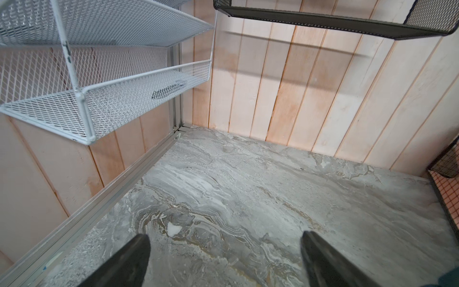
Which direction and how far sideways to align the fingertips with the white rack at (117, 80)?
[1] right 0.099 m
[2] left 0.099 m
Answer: [2]
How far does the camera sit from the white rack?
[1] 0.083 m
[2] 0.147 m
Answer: [2]
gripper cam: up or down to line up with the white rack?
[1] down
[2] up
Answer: [2]
